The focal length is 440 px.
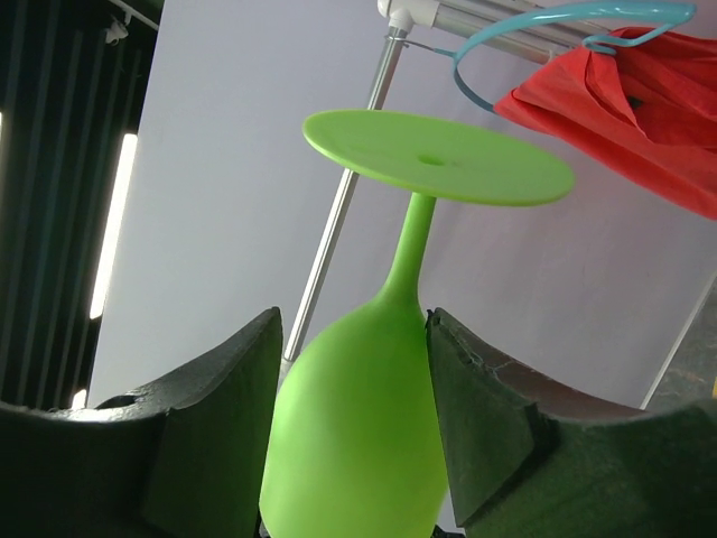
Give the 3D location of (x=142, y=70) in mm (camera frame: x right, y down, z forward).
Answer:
(-1215, -1129, 2443)

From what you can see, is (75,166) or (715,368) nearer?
(715,368)

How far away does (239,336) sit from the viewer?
11.5 centimetres

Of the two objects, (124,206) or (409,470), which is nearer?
(409,470)

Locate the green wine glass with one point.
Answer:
(359, 450)

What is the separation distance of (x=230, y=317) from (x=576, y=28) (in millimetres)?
667

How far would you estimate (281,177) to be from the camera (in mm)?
721

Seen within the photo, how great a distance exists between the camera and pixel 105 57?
216.1 cm

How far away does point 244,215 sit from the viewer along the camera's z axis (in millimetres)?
744

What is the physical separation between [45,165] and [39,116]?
23.5 centimetres

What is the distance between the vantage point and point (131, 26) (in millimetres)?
2256

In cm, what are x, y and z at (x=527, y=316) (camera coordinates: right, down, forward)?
(28.8, 7.9, 74.4)

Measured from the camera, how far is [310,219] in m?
0.734

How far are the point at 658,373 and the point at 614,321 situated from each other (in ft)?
0.383

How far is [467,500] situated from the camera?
9.7 centimetres

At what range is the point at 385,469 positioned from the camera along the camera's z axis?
0.143 metres

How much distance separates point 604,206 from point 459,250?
0.773ft

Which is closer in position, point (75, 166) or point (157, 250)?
point (157, 250)
